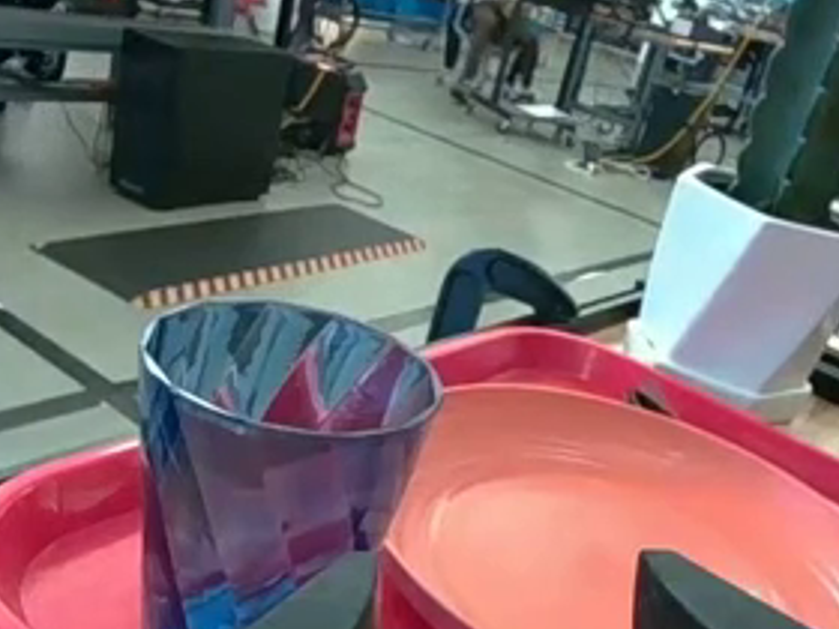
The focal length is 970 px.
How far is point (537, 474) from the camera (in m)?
0.497
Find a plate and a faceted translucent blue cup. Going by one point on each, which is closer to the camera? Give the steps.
Plate: pixel (561, 483), depth: about 49.9 cm
Faceted translucent blue cup: pixel (289, 393), depth: about 32.6 cm
Compare the depths: 32.6 < 49.9
Answer: faceted translucent blue cup
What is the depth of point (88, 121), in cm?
405.9
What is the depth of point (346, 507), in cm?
27.8
